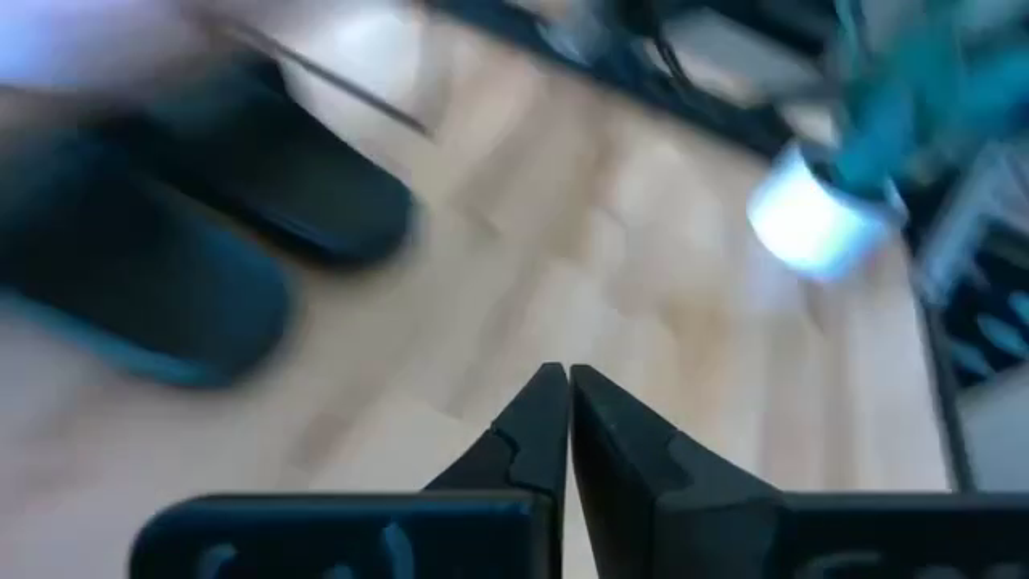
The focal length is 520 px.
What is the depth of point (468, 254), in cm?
39.8
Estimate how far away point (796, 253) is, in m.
0.500
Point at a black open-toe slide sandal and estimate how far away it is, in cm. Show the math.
Position in the image: (145, 282)
Endpoints: (78, 340), (175, 198)
Apparent size = √((175 - 78)² + (340 - 198)²) = 172 px
Physical size ≈ 9.9 cm
Depth = focal length · physical size / apparent size = 520 · 9.9 / 172 = 29.9 cm
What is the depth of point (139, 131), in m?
0.344
